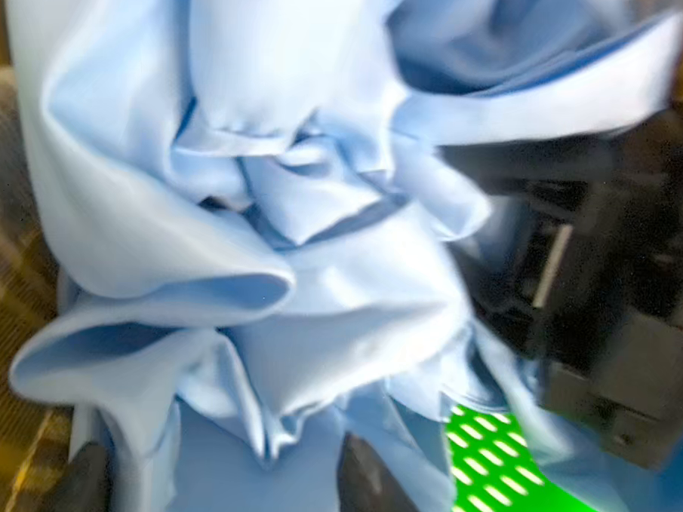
**Please tell me the depth of the spot at (321, 495) as seen from the camera. Tell me briefly.**
115 mm.

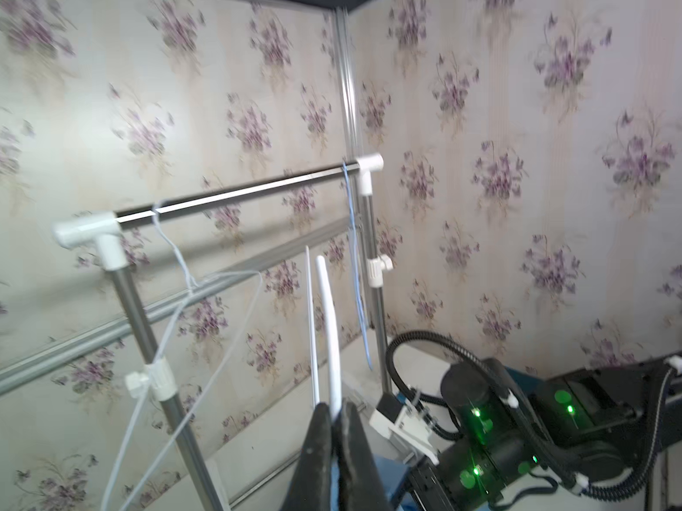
**Please tell me the depth of the spot at (440, 233) as seen from the camera. Tell me briefly.**
842 mm.

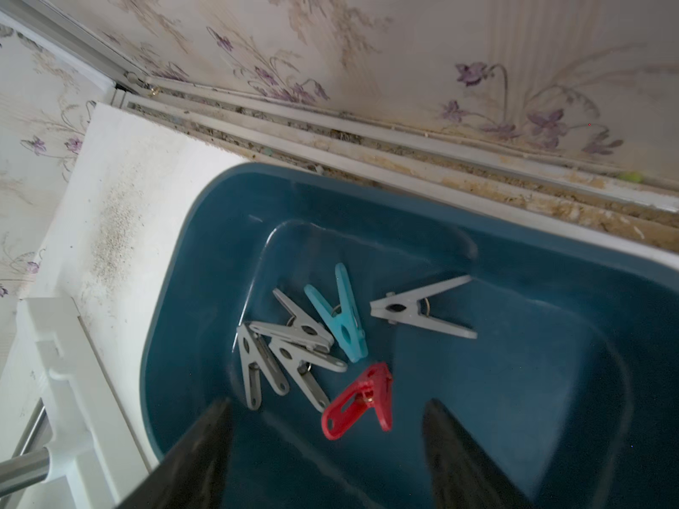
**Please tell me the depth of the spot at (88, 418) as seen from the camera. Tell me briefly.**
254 mm.

